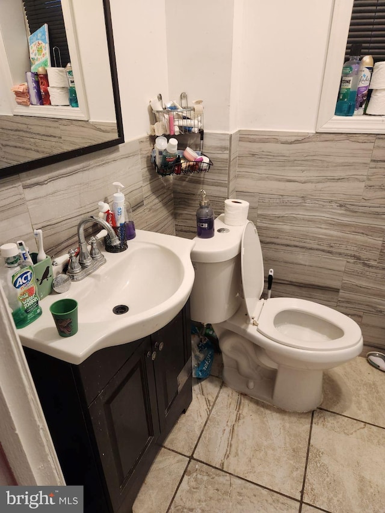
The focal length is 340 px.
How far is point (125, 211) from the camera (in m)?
1.287
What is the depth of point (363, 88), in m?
1.501
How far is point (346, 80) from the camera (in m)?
1.507
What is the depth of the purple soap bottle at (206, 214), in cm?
148.3
